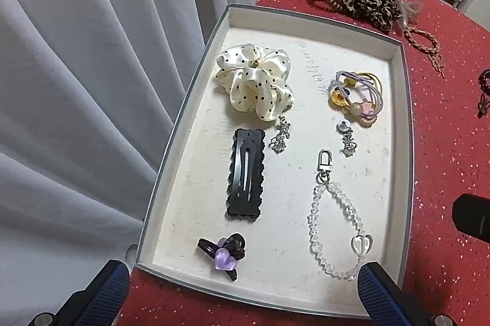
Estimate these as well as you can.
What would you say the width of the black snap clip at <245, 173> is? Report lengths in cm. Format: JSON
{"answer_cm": 2.9}

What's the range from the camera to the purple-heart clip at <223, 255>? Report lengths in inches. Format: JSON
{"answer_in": 7.9}

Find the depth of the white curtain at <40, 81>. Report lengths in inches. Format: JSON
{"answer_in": 8.4}

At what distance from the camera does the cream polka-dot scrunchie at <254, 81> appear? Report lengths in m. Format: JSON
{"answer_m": 0.203}

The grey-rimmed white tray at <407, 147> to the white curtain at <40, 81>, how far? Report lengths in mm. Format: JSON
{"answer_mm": 371}

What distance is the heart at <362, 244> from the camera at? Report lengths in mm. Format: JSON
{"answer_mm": 221}

